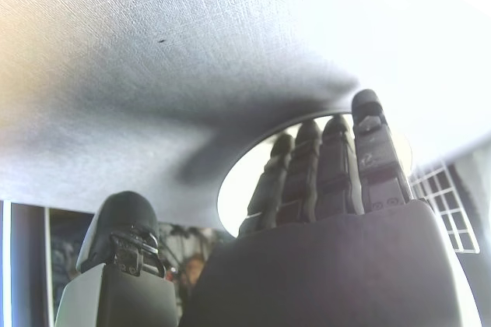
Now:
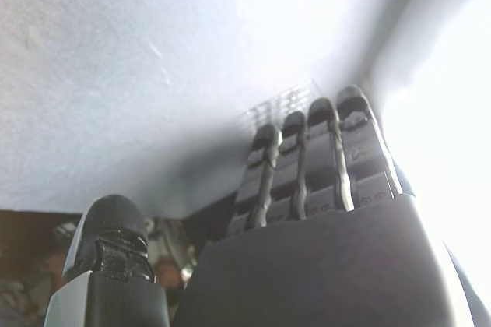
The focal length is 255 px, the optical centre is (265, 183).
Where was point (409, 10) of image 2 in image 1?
out of view
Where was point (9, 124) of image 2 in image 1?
[164, 158]
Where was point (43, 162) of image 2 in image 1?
[169, 187]
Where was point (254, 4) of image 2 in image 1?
[461, 86]
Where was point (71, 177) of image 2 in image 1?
[183, 200]
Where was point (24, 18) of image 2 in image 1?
[242, 78]
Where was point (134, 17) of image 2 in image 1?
[340, 88]
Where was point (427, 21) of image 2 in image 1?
out of view
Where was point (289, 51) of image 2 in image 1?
[452, 126]
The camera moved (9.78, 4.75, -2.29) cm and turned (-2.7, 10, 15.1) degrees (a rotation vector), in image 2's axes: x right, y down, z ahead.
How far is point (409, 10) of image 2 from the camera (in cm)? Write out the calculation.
In image 1: out of view, so can't triangulate
Depth by eye ~ 36.1 cm
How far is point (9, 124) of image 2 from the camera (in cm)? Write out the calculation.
In image 1: (164, 158)
Lens distortion: too large to triangulate
Depth by eye ~ 21.2 cm
